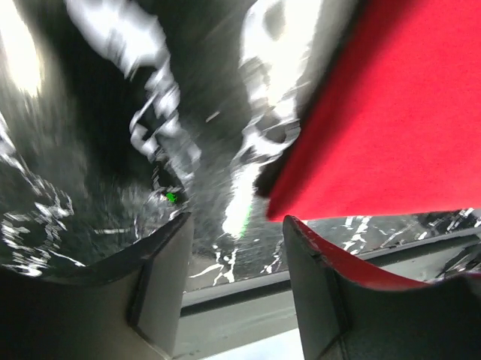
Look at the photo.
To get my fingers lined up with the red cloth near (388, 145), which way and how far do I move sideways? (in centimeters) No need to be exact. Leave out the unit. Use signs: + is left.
-8

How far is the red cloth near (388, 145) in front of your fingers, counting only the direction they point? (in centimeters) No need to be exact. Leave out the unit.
3

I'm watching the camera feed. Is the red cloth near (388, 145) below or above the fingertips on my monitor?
above

